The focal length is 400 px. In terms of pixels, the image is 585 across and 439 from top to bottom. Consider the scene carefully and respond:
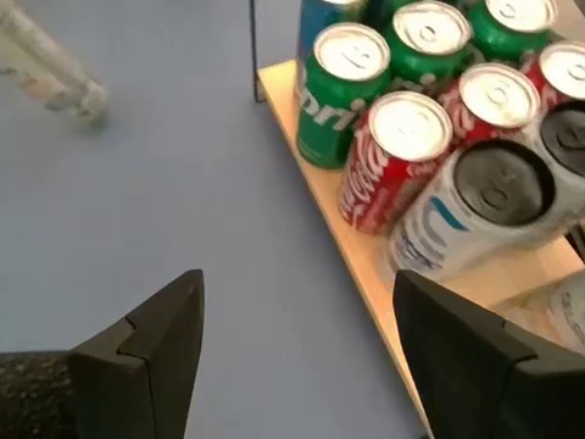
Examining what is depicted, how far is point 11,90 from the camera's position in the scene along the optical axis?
0.457 m

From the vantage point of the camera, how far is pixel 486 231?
0.212 metres

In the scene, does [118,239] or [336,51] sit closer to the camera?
[336,51]

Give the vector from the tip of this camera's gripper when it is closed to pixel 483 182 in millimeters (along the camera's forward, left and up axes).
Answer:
(105, -97, 39)

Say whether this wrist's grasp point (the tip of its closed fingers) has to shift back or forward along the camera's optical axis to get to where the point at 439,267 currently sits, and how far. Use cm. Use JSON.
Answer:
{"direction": "forward", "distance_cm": 16.0}

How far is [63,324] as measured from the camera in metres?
0.354

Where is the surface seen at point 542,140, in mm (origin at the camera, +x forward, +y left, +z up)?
(228, -138, 43)

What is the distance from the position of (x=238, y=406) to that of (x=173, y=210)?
0.201 meters

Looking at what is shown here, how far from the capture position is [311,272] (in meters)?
0.391

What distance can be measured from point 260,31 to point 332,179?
0.269m

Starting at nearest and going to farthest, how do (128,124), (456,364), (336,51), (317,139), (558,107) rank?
1. (456,364)
2. (558,107)
3. (336,51)
4. (317,139)
5. (128,124)

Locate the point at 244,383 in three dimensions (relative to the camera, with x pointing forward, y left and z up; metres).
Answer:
(0.346, 0.043, -0.145)

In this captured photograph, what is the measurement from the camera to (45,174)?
0.415 metres

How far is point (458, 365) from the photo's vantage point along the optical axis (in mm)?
78

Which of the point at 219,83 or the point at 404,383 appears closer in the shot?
the point at 404,383

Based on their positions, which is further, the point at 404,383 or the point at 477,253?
the point at 404,383

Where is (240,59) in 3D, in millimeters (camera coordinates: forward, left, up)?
(502, 67, 205)

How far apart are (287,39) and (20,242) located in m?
0.399

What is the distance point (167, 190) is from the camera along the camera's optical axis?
41.8 centimetres

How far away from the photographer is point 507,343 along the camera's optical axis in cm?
7.0

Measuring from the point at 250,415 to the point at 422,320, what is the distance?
29.3 cm

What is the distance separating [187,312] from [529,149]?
8.38 inches

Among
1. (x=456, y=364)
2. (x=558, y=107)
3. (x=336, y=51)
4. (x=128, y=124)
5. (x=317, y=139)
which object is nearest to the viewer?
(x=456, y=364)

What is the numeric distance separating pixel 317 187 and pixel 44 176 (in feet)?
0.978

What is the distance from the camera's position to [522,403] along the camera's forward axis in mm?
63

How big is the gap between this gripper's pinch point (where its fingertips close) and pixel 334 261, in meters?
0.291

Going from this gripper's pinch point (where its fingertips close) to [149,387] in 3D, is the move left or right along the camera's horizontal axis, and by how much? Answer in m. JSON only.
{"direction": "left", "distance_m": 0.025}
